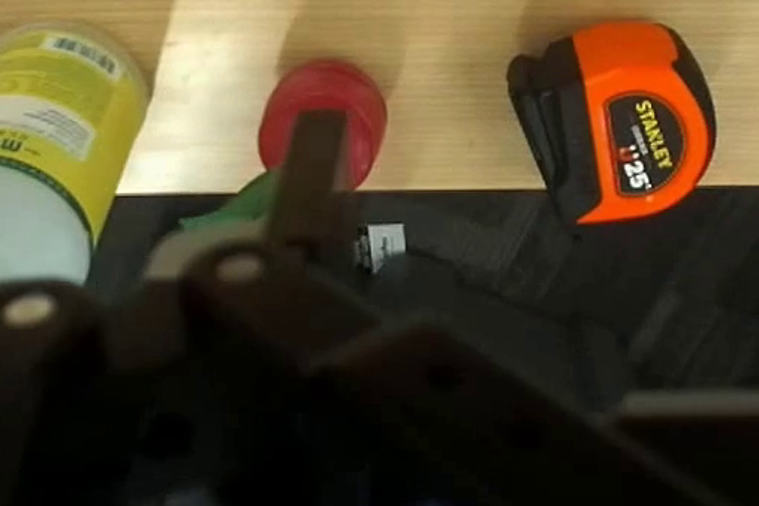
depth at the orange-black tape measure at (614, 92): 43.9 centimetres
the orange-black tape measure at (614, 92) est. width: 7.7 centimetres
